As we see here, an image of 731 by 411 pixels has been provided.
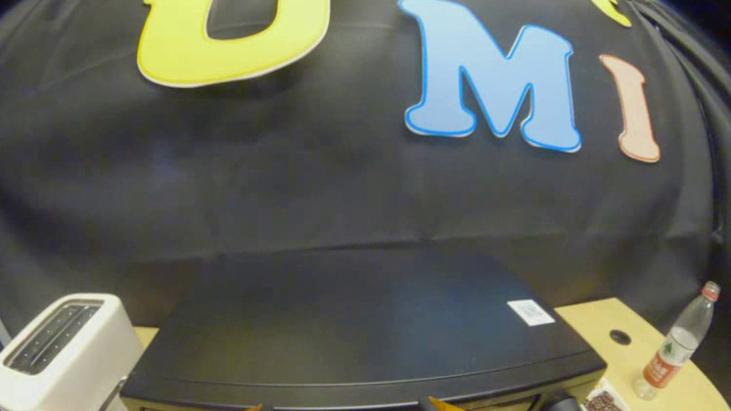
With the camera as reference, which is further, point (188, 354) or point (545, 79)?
point (545, 79)

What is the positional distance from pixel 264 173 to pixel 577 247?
0.58m

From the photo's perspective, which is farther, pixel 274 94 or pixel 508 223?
pixel 508 223

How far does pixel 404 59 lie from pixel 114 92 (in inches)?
16.68

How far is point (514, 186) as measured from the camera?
1.518ft

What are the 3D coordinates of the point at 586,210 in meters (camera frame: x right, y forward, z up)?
(0.425, 0.497, 0.016)

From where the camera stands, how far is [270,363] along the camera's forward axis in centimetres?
15.5

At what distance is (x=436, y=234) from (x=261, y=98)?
0.33 metres

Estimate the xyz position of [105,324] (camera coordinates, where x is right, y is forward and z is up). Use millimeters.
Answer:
(-284, 229, -129)

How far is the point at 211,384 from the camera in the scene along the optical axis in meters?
0.13

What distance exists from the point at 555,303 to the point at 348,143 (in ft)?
1.79

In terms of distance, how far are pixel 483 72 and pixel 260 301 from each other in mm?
461

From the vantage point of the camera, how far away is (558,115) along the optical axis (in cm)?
44.8

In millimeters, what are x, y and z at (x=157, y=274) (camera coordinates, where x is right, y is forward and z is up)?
(-332, 408, -109)

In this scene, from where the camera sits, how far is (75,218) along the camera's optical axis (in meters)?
0.35

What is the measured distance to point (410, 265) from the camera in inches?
12.06

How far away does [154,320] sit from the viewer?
16.87 inches

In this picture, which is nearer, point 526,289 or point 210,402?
point 210,402

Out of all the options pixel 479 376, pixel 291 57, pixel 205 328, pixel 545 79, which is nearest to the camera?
pixel 479 376

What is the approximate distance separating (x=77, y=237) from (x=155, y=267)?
0.17 meters

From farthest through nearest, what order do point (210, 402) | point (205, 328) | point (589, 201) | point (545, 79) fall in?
point (589, 201) → point (545, 79) → point (205, 328) → point (210, 402)

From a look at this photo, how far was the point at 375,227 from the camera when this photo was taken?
44.7cm

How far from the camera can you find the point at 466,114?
0.43 metres
